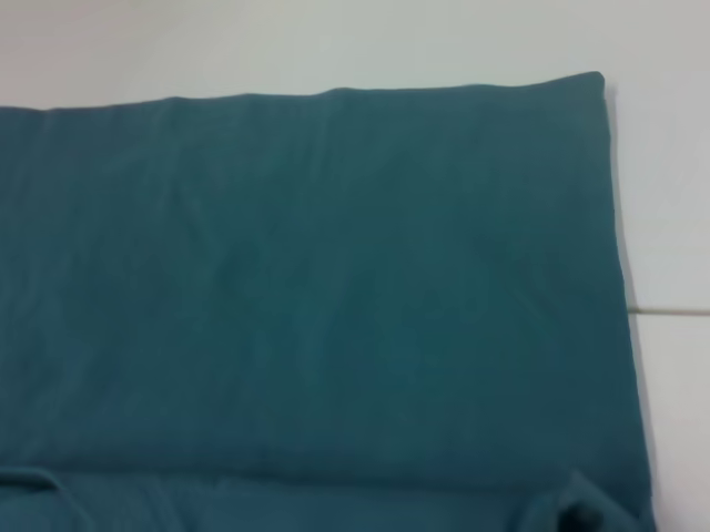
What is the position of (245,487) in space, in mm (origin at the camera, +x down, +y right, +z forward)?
(88, -47, 274)

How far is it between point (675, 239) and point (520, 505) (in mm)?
154

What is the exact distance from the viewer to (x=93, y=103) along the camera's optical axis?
46.8 centimetres

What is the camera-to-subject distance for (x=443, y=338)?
30.6 cm

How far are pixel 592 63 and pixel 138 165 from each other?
28.7cm

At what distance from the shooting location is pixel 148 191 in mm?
399

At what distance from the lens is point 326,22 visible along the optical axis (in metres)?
0.495

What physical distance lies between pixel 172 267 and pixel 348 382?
0.403 feet

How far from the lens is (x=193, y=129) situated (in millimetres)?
431

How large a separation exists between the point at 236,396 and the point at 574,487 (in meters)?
0.146

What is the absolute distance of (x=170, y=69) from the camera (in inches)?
19.00

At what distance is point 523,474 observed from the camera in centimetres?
26.2

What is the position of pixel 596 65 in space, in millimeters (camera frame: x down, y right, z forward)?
(-125, 144, 417)

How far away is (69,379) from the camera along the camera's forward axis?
32.0 centimetres

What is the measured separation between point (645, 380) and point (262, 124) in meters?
0.269

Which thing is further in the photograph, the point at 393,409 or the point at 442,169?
the point at 442,169

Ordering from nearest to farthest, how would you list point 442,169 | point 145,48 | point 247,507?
point 247,507
point 442,169
point 145,48

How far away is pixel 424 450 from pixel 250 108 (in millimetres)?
263

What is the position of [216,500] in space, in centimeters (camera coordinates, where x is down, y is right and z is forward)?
(9.3, -5.8, 27.2)

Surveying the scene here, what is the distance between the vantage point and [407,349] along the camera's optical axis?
1.000ft

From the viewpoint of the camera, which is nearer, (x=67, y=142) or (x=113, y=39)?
(x=67, y=142)

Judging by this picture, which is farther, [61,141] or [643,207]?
[61,141]

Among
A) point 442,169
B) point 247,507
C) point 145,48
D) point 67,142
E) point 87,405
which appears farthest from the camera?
point 145,48
